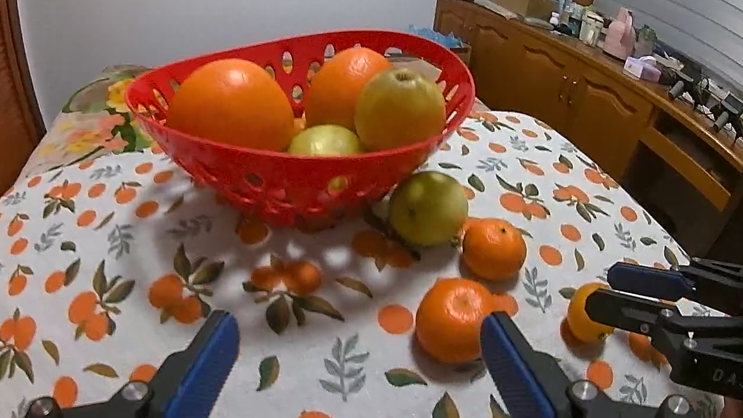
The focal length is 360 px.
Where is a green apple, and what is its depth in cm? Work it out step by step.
Position in the image: (428, 211)
Edges: (389, 209), (468, 209)
Size in the image = 468 - 389 = 79 px
Real size ≈ 5.1 cm
Depth = focal length · real size / size in the image = 360 · 5.1 / 79 = 23.2 cm
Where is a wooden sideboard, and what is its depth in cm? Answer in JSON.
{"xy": [655, 165], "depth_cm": 112.0}
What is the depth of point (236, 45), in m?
1.837
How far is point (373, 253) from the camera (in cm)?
24.3
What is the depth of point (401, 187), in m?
0.229
